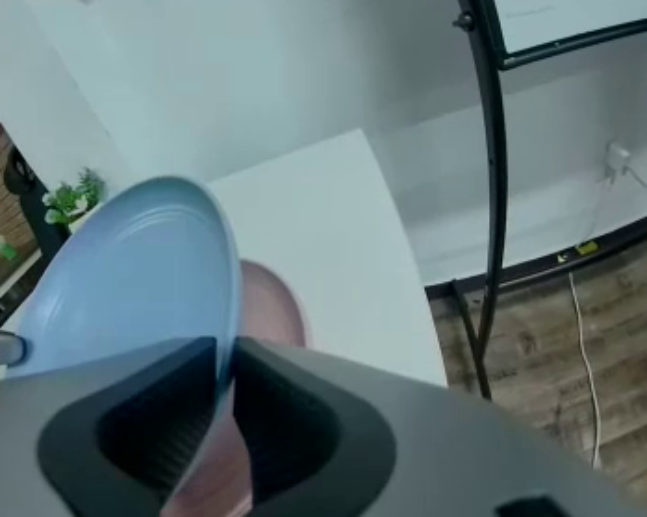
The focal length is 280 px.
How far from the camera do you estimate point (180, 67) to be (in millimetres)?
522

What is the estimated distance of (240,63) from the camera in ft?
1.74

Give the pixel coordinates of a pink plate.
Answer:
(275, 306)

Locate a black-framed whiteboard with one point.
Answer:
[475, 17]

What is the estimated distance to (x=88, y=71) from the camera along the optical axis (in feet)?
1.30

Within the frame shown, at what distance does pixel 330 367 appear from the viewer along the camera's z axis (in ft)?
0.30

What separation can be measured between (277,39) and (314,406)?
67.1 cm

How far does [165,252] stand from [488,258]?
0.56 m

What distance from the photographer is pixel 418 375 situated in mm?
183

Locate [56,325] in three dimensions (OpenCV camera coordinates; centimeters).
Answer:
(-22.1, 7.1, 17.4)

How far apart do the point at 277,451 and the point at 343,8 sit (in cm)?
68.9

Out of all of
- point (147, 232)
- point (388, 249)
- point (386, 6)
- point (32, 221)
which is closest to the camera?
point (147, 232)

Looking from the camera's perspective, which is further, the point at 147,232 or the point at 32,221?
the point at 32,221

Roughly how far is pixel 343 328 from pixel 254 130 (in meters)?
0.60

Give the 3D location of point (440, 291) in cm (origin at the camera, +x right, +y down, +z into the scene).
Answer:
(40.5, 12.0, 101.5)

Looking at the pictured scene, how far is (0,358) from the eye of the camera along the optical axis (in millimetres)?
130

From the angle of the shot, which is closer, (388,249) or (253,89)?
(388,249)

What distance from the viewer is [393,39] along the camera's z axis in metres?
0.51

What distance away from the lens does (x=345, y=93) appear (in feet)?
1.94
